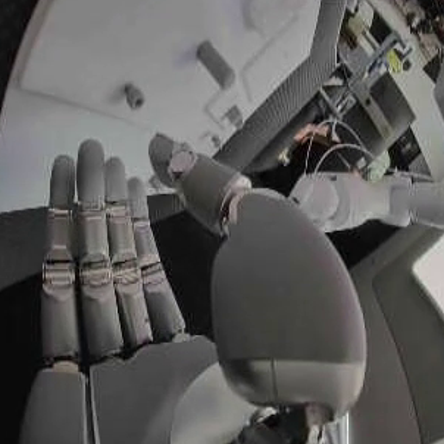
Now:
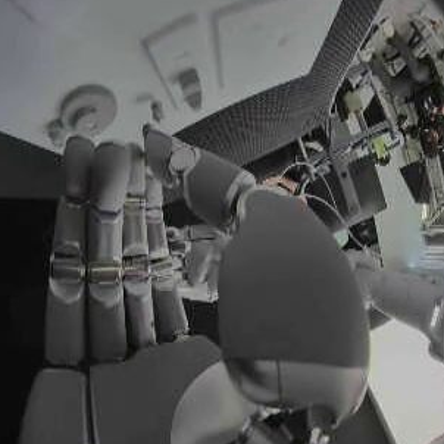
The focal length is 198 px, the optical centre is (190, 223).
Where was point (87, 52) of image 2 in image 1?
[174, 130]
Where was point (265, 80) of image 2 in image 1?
[279, 79]
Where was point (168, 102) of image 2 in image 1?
[219, 129]
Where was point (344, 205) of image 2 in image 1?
[375, 131]
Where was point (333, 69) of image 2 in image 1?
[327, 38]
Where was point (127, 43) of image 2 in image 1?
[195, 114]
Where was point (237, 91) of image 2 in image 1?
[261, 97]
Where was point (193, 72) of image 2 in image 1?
[233, 106]
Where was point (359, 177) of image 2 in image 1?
[382, 98]
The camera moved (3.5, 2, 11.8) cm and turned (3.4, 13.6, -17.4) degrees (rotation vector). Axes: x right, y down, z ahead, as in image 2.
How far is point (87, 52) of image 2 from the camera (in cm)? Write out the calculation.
Same point in image 1: (174, 130)
Lens distortion: too large to triangulate
Estimated depth ~ 12.8 cm
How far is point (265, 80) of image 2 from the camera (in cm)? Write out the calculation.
Same point in image 1: (279, 79)
Lens distortion: too large to triangulate
Estimated depth ~ 26.2 cm
